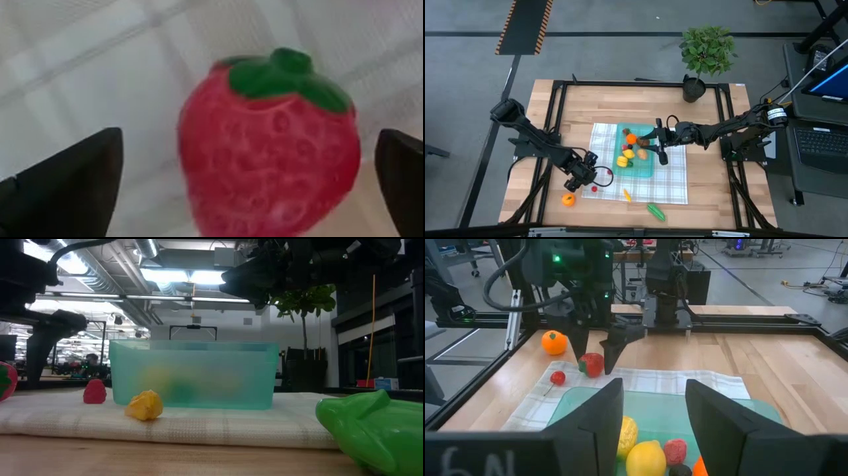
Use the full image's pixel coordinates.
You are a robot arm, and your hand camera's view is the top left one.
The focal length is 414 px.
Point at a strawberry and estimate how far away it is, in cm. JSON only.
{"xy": [270, 157], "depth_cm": 7.8}
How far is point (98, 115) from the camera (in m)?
0.118
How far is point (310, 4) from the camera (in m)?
0.111
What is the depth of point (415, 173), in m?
0.087
